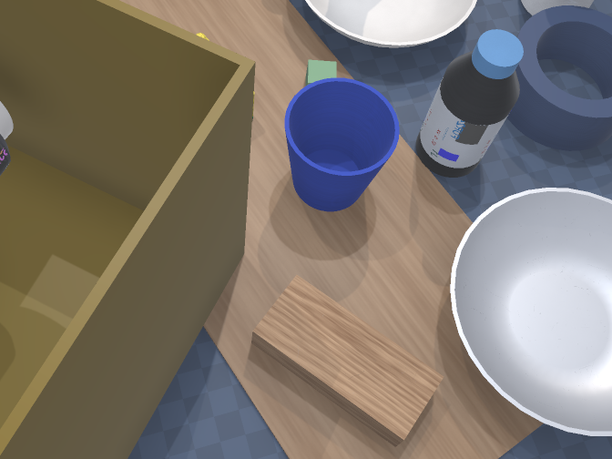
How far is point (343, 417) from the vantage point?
0.492 meters

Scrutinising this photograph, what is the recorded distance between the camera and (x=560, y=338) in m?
0.527

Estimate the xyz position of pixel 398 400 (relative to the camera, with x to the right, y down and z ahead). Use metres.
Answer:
(0.059, 0.108, 0.473)

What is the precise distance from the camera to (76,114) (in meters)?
0.454

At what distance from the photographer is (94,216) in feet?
1.747

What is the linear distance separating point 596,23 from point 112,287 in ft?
1.570

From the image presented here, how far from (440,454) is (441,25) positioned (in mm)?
346

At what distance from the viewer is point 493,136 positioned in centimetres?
53.6

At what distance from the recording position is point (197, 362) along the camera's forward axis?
19.72 inches

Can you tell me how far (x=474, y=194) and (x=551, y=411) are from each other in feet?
0.572

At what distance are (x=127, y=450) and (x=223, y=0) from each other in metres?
0.377

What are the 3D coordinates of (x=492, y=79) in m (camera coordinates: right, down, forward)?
(0.121, -0.098, 0.487)

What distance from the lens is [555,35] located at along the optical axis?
2.015 ft

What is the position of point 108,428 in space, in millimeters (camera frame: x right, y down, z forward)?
(-102, 103, 385)

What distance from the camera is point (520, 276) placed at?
54.4 cm

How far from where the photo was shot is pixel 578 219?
550 millimetres

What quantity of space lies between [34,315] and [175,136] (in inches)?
6.82
